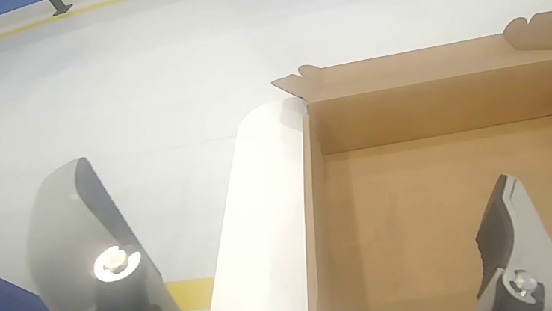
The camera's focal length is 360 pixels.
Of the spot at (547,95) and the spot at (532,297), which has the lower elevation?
the spot at (547,95)
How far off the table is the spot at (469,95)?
0.045 m
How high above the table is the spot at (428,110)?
0.037 m
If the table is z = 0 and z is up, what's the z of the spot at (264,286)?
0.000 m
